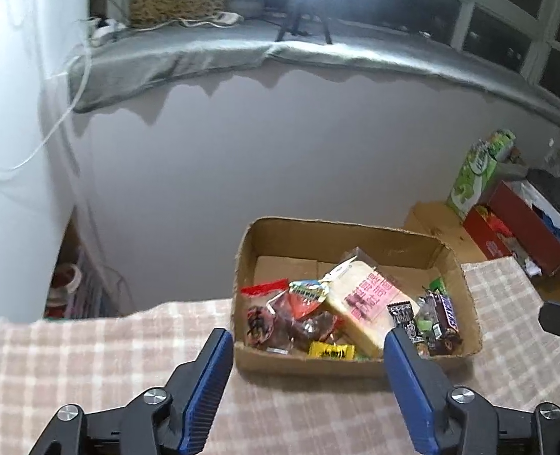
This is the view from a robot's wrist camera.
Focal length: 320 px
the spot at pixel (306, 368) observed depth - 10 in
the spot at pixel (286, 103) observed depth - 25 in
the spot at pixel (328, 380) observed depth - 12 in
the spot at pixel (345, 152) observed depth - 29 in
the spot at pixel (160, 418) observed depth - 3 in
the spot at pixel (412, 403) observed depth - 3 in
